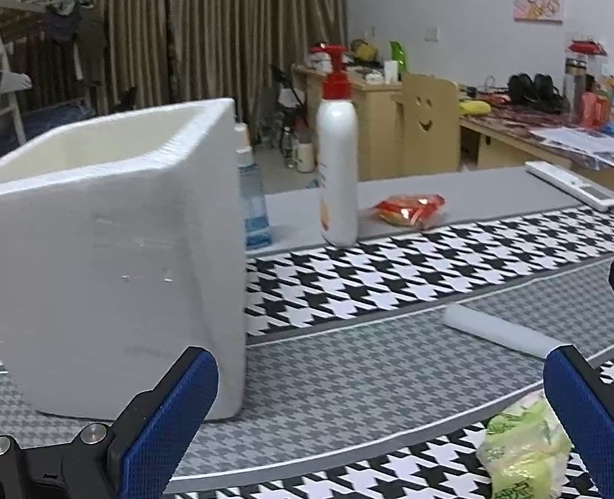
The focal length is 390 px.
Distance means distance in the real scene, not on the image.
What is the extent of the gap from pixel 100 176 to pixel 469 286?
0.986ft

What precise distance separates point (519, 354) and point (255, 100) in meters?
3.601

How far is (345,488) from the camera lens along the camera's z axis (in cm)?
18.2

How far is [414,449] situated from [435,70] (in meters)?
2.307

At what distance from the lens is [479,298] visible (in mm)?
312

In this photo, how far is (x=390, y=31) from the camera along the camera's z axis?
253.3 centimetres

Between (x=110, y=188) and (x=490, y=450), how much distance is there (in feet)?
0.695

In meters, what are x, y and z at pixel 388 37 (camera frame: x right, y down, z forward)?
(0.550, -1.559, 2.556)

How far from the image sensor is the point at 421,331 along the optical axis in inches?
11.22

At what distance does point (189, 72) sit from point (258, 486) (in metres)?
3.732

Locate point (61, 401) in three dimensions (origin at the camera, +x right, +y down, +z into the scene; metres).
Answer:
(-0.170, 0.100, 0.214)

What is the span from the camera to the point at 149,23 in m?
2.992

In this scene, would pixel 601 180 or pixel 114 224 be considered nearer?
pixel 114 224

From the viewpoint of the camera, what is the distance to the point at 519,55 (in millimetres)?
1369

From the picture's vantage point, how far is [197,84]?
11.047 ft

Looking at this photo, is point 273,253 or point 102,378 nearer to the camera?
point 102,378

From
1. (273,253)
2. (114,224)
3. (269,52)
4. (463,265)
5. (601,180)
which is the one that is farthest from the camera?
(269,52)

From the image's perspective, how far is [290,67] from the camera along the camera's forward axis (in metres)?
3.483

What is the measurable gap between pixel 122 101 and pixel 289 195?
8.086 ft

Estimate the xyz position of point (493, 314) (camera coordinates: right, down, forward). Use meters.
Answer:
(0.149, 0.055, 0.290)

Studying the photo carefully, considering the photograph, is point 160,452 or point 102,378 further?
point 102,378

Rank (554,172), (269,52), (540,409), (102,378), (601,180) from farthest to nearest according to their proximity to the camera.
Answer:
(269,52) → (601,180) → (554,172) → (102,378) → (540,409)

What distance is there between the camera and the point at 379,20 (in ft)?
8.679
